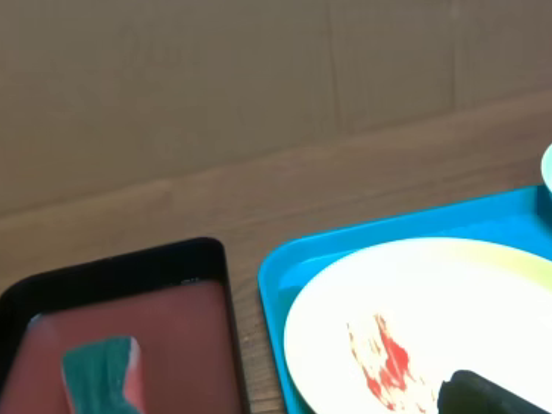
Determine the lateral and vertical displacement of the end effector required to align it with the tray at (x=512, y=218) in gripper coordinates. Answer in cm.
24.8 centimetres to the right, 9.6 centimetres down
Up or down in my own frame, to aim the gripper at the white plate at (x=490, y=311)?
down
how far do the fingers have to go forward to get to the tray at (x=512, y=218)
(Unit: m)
0.279 metres
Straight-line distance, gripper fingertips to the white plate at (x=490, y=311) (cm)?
27.9 centimetres
